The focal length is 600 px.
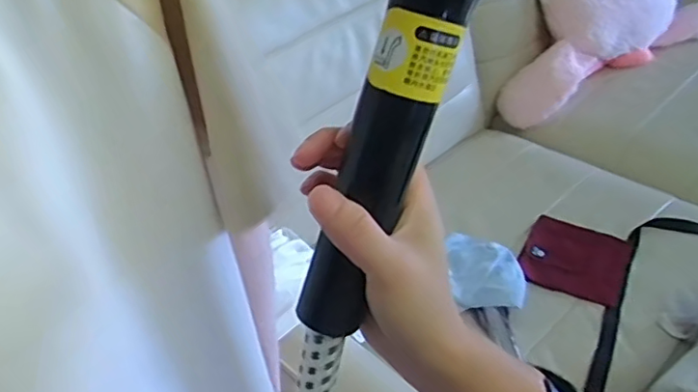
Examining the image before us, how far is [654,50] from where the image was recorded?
1.537 m

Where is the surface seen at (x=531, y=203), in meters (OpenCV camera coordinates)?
(0.397, 0.015, 1.331)

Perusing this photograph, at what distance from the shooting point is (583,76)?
1.428 meters

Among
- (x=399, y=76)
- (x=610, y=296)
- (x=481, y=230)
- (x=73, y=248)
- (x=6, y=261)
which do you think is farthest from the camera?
(x=481, y=230)

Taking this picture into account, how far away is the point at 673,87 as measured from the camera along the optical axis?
1412 millimetres

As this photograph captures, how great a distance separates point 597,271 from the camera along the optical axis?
108.0cm

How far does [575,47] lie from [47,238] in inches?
54.19

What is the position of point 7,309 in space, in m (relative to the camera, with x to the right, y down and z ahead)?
(-0.171, 0.057, 0.294)

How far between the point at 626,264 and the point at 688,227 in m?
0.175

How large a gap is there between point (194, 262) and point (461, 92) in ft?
3.773

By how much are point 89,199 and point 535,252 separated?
3.090 feet

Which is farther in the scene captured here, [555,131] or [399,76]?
[555,131]

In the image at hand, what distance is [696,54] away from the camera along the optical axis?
59.35 inches

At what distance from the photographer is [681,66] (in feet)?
4.803

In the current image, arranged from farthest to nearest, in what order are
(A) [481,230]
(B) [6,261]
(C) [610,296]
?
(A) [481,230] → (C) [610,296] → (B) [6,261]

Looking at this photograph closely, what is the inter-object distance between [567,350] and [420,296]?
78.2 cm

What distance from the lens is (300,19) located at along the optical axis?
104.4 cm

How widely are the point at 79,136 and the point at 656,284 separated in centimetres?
100.0

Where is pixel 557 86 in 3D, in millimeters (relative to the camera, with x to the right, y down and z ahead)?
(486, -256, 1416)

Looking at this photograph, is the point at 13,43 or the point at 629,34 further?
the point at 629,34

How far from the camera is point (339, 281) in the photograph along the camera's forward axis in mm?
314

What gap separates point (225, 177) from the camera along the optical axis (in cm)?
38.7

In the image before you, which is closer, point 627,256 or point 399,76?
point 399,76
